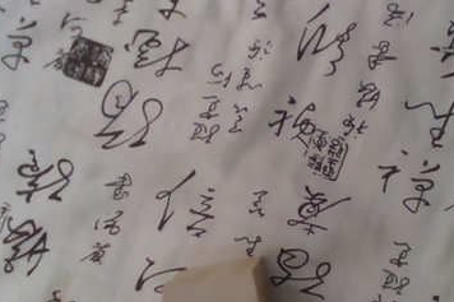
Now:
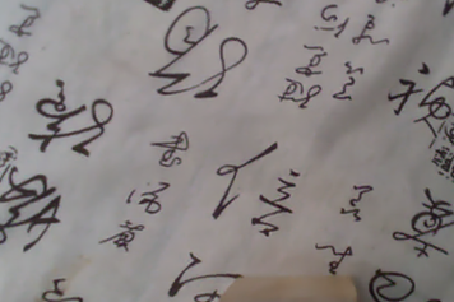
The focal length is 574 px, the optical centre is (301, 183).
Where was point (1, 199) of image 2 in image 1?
[5, 241]
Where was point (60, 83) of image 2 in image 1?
[32, 151]
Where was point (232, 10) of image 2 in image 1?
[147, 79]
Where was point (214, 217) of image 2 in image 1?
[159, 229]
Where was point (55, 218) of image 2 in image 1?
[45, 248]
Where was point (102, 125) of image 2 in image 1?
[67, 177]
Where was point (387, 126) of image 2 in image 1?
[271, 146]
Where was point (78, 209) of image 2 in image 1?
[61, 239]
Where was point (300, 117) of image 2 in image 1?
[207, 150]
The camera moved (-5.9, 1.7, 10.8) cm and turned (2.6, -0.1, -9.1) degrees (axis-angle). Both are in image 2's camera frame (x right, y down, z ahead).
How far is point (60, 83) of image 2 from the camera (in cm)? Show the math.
In image 1: (32, 151)
Lens distortion: small
Corrected for the turn = (32, 151) rotated by (-2.6, 0.1, 9.1) degrees = (40, 135)
Disparity in y = 135 - 83 = 52 px
Pixels from centre = 135 - 183 = -48 px
Depth = (focal length * move down - pixels from centre * move ahead) / disparity = (574 * 1.7 - (-48) * 10.8) / 52 = (975.8 - (-518.4)) / 52 = 1494.2 / 52 = 28.7 cm
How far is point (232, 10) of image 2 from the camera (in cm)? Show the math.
In image 1: (147, 79)
Lens distortion: small
Corrected for the turn = (147, 79) rotated by (-2.6, 0.1, 9.1) degrees = (165, 83)
Disparity in y = 83 - 10 = 73 px
Pixels from centre = 83 - 183 = -100 px
Depth = (focal length * move down - pixels from centre * move ahead) / disparity = (574 * 1.7 - (-100) * 10.8) / 73 = (975.8 - (-1080)) / 73 = 2055.8 / 73 = 28.2 cm
